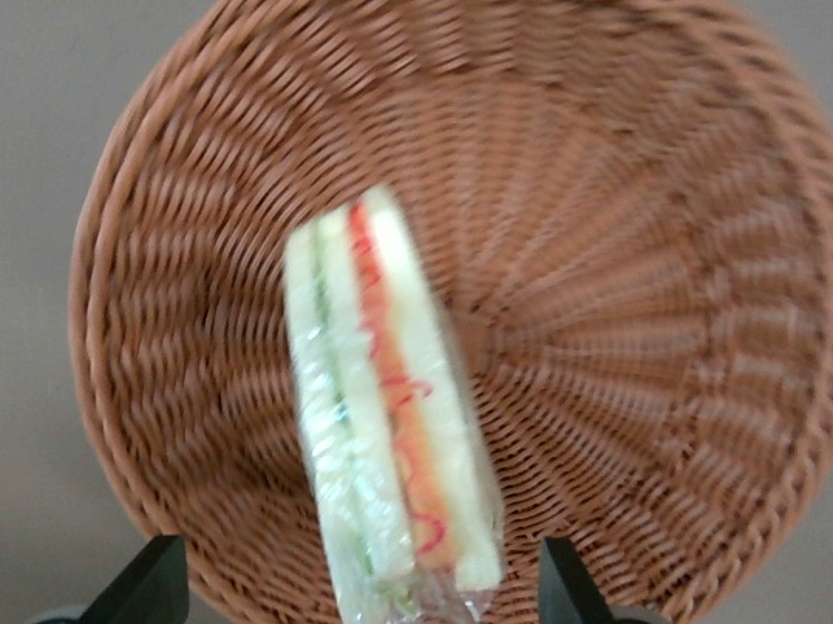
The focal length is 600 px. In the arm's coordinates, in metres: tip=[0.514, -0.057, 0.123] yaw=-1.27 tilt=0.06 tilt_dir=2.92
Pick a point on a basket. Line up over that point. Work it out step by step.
Basket: at (656, 284)
Going straight down, the gripper lands at: (368, 543)
Offset right in the picture ~ 0.114 m
Offset up in the picture ~ 0.058 m
Picture right, in the arm's axes = (cos(yaw), sin(yaw)) = (cos(-1.27), sin(-1.27)) = (0.296, -0.955)
Picture up, in the arm's axes = (-sin(yaw), cos(yaw)) = (0.955, 0.296)
Move = offset right * picture right + offset up * picture up = 0.114 * (0.296, -0.955) + 0.058 * (0.955, 0.296) = (0.089, -0.092) m
New position = tip + move = (0.514, -0.057) + (0.089, -0.092) = (0.603, -0.149) m
Length of the move = sqrt(0.089**2 + (-0.092)**2) = 0.128 m
Already lined up (within 0.02 m)? 0.128 >= 0.02, so no
